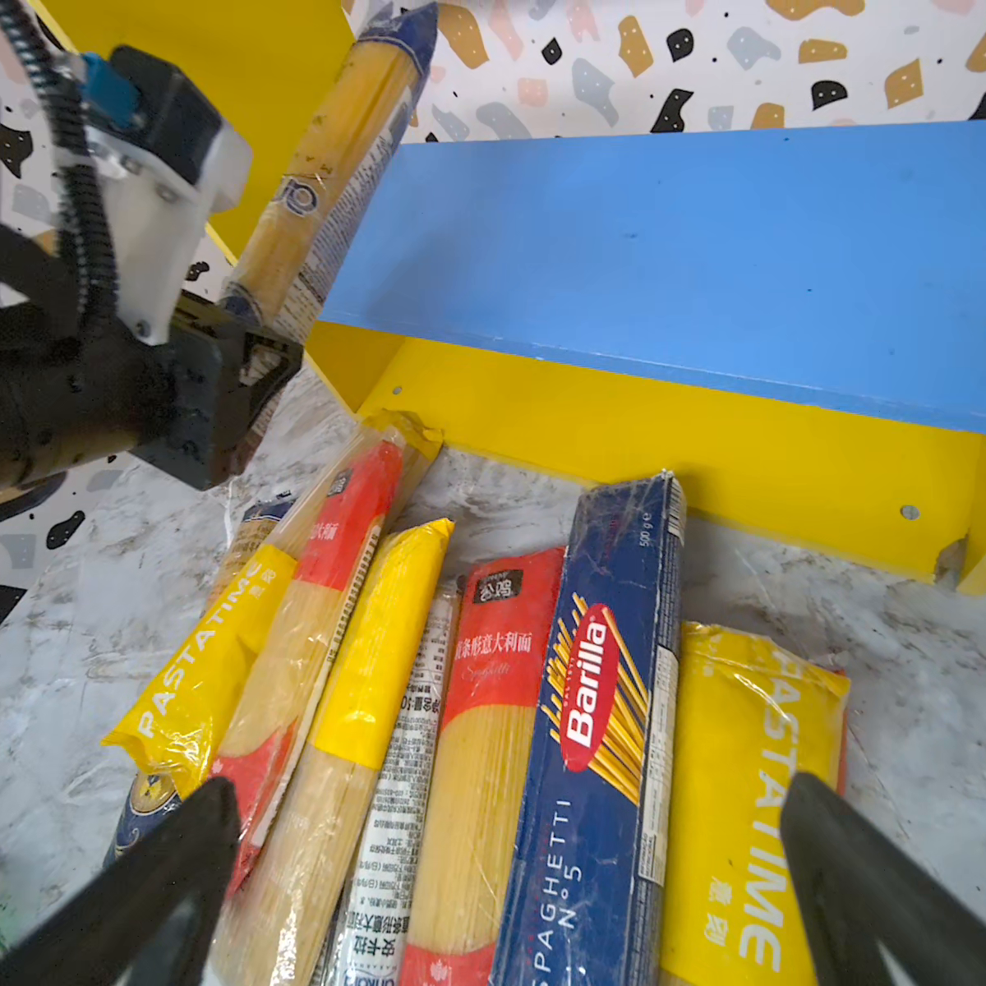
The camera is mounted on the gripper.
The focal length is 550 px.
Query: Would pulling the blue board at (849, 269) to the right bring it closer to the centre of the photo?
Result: no
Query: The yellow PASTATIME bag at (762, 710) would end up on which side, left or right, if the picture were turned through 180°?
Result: left
